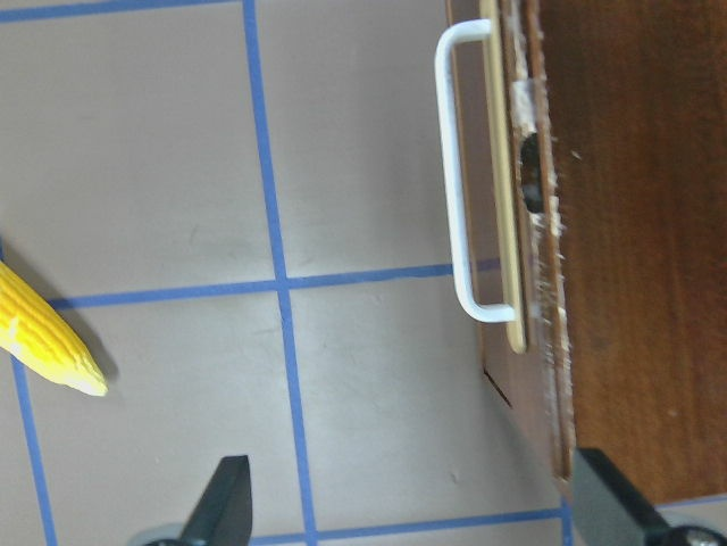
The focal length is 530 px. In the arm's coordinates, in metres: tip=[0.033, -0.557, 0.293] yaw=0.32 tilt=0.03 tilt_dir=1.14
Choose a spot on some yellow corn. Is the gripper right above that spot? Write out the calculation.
Yellow corn: pixel (41, 336)
Where the gripper would land: (375, 309)
Offset right in the picture ≈ -0.272 m
Offset up in the picture ≈ -0.008 m
Picture right, in the arm's axes = (cos(yaw), sin(yaw)) = (cos(0.32), sin(0.32)) = (0.949, 0.315)
Picture up, in the arm's axes = (-sin(yaw), cos(yaw)) = (-0.315, 0.949)
Move = offset right · picture right + offset up · picture up = -0.272 · (0.949, 0.315) + (-0.008) · (-0.315, 0.949) = (-0.256, -0.093) m
New position = tip + move = (0.033, -0.557) + (-0.256, -0.093) = (-0.223, -0.650) m
Length of the move = √((-0.256)² + (-0.093)²) = 0.272 m
Lined up (within 0.02 m)? 0.272 ≥ 0.02, so no
